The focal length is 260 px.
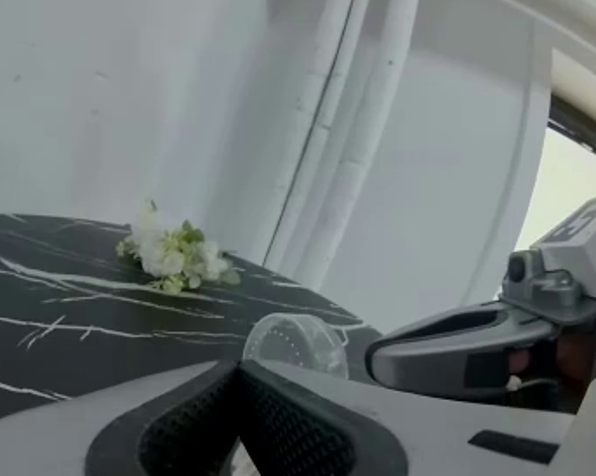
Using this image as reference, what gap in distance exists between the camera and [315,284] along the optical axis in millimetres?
767

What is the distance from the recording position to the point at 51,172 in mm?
324

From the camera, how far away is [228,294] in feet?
1.20

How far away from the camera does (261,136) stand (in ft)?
2.94

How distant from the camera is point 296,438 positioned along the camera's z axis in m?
0.07

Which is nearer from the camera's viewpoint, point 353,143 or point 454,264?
point 353,143

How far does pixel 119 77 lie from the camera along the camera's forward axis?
39.0 cm

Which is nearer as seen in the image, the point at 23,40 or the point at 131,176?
the point at 23,40

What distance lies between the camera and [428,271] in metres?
0.91

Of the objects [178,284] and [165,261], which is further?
[178,284]

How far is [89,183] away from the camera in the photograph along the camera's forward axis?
1.359 ft

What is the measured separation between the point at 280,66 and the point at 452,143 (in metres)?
0.65

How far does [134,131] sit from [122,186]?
0.13 meters

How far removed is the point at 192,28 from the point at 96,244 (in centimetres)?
58.4

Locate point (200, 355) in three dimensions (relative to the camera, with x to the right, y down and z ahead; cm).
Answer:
(-8.8, 11.3, 22.5)

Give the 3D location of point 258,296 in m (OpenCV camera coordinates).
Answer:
(-0.060, 0.091, 0.400)

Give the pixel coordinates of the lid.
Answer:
(292, 346)

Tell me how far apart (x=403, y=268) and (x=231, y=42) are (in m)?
0.94
